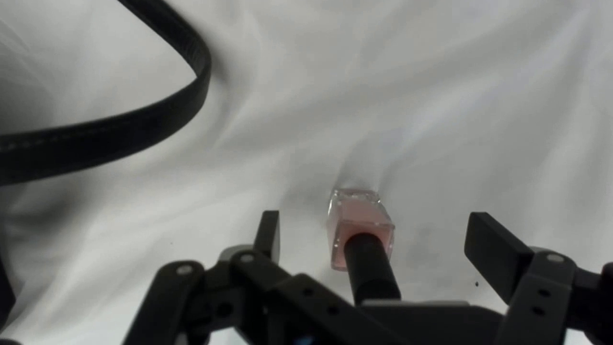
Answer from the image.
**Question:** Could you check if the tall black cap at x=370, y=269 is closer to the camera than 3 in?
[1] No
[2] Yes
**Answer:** [1]

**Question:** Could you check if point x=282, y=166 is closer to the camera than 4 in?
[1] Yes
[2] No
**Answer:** [2]

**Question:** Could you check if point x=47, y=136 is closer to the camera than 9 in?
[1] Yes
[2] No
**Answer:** [1]

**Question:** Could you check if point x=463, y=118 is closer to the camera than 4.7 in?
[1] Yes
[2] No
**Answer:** [2]

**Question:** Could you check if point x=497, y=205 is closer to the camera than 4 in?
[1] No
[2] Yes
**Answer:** [1]

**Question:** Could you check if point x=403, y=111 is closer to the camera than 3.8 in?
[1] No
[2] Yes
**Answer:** [1]

